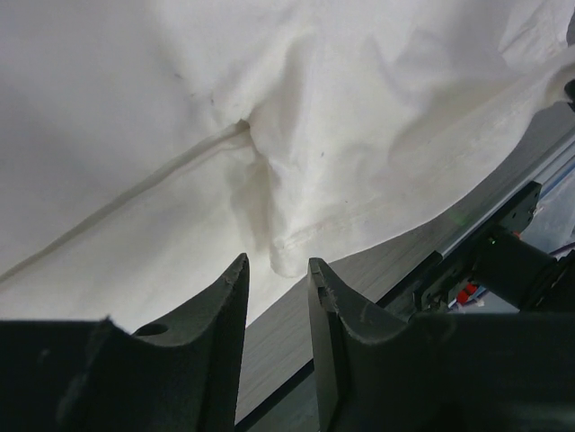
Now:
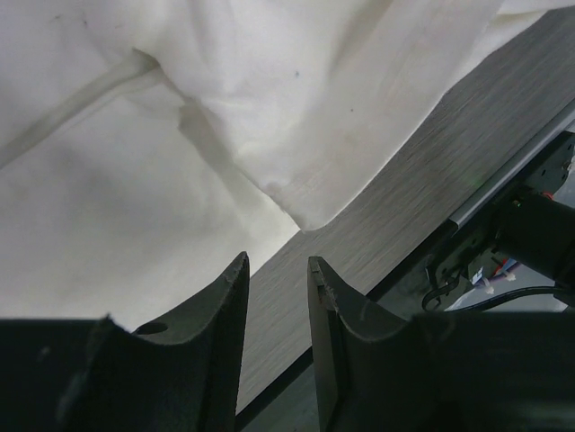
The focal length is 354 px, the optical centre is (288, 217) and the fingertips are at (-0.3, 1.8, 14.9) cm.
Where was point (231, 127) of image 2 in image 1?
[281, 186]
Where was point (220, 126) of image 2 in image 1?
[274, 183]
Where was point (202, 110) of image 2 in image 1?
[267, 167]
